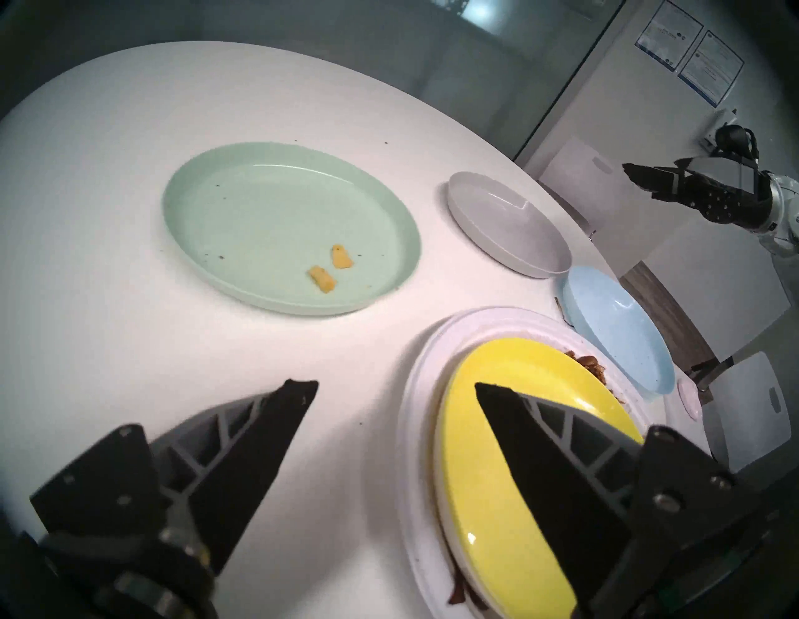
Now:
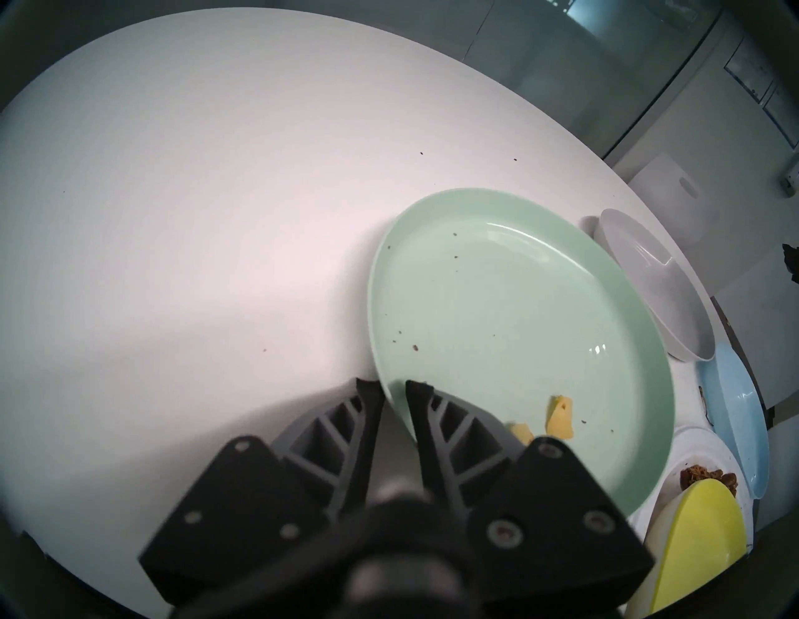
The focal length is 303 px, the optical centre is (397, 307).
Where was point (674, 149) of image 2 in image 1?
[587, 132]
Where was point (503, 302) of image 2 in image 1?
[345, 229]
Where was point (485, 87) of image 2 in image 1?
[374, 90]
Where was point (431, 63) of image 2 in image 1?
[324, 73]
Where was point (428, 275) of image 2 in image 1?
[282, 211]
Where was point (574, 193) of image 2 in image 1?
[440, 165]
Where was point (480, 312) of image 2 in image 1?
[323, 234]
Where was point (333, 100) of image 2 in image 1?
[227, 108]
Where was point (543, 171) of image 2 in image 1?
[411, 150]
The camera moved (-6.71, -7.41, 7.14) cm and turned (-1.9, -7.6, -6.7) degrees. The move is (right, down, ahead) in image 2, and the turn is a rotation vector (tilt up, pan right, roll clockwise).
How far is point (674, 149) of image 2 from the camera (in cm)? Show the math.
Match in image 1: (587, 132)
Lens distortion: too large to triangulate
Depth by eye ≈ 123.4 cm
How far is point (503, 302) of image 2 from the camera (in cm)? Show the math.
Match in image 1: (345, 229)
Lens distortion: small
Corrected for the turn = (345, 229) rotated by (1.9, 7.6, 6.7) degrees = (395, 216)
Disparity in x = 395 − 503 = -108 px
Pixels from centre = 395 − 397 = -2 px
Depth = (focal length × move right − pixels from centre × move ahead) ÷ disparity = (303 × (-6.71) − (-2) × 7.14) ÷ (-108) = (-2033.13 − (-14.28)) ÷ (-108) = -2018.85 ÷ (-108) = 18.7 cm
